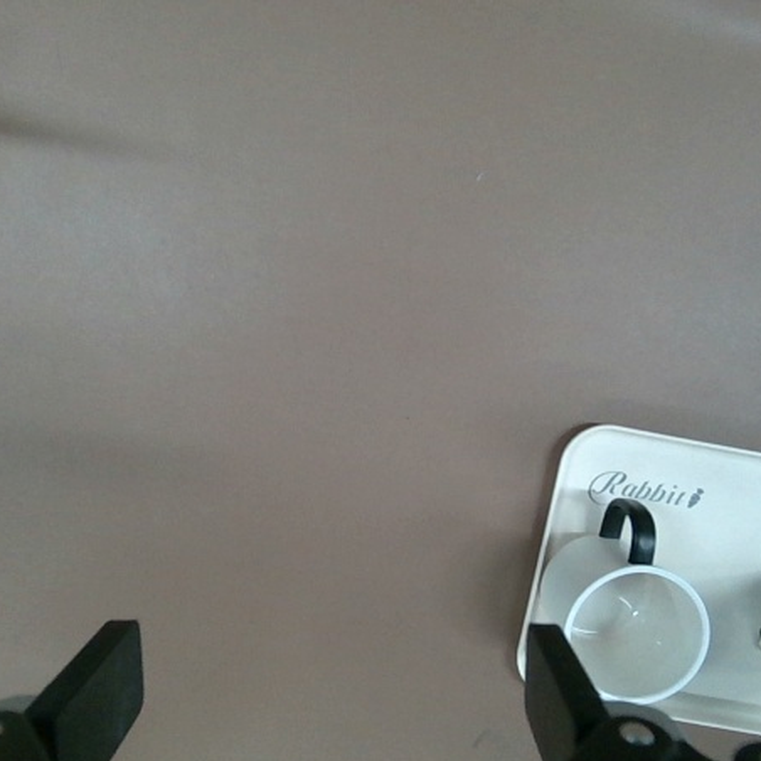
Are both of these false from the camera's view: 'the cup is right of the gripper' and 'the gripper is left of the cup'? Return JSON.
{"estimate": "no"}
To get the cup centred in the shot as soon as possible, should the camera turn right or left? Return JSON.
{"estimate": "right"}
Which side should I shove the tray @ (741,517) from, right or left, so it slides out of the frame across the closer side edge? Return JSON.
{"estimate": "left"}
